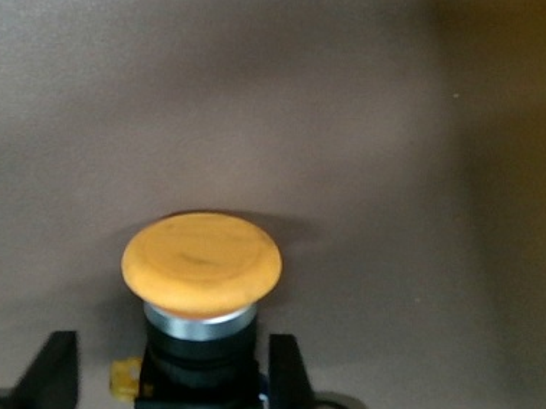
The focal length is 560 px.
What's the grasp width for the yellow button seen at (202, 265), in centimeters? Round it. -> 4 cm
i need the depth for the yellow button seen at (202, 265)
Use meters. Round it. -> 0.13 m
